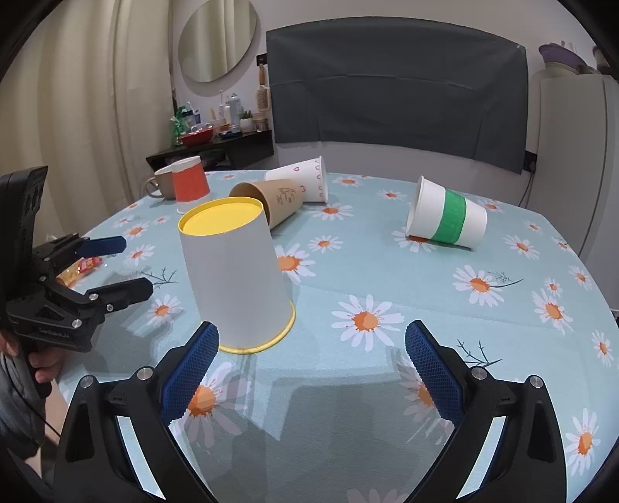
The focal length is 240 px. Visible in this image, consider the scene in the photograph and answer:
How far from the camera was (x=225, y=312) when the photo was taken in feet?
0.455

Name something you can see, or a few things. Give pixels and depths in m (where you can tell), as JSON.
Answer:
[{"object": "green-banded cup", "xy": [445, 219], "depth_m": 0.227}, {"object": "snack packet", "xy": [83, 267]}]

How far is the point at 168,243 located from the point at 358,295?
26.4 cm

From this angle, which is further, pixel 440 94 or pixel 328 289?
pixel 440 94

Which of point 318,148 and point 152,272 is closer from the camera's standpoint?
point 152,272

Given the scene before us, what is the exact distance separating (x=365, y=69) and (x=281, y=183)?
32.75 inches

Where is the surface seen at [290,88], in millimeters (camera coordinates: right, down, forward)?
(-82, -771, 879)

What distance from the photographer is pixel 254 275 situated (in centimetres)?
13.5

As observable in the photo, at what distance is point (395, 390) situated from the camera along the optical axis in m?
0.126

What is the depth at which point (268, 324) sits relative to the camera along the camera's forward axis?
155 millimetres

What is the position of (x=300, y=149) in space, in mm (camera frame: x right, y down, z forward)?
(-37, -513, 1043)

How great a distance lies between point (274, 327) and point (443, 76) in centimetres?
102.6

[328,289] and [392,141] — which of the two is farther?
[392,141]

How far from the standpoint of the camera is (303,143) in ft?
3.357

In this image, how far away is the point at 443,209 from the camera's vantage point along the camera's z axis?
8.86 inches

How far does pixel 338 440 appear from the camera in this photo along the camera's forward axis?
0.103m

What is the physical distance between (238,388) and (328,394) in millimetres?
58

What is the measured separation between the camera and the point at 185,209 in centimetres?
37.1
